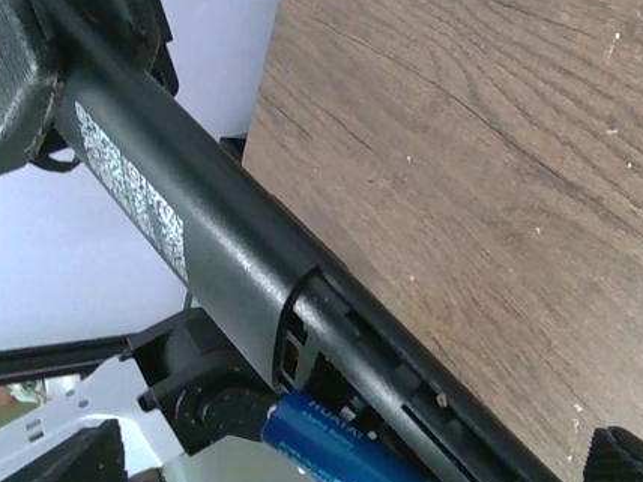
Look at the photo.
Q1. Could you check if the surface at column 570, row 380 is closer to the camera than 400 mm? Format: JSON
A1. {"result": true}

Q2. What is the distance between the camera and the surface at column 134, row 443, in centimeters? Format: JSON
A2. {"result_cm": 35}

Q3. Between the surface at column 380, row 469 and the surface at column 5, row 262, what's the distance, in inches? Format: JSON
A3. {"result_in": 25}

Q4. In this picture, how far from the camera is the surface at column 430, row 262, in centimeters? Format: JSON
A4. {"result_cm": 37}

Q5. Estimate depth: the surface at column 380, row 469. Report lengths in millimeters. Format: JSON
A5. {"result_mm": 82}

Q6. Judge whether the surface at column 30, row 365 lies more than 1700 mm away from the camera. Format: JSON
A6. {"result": false}

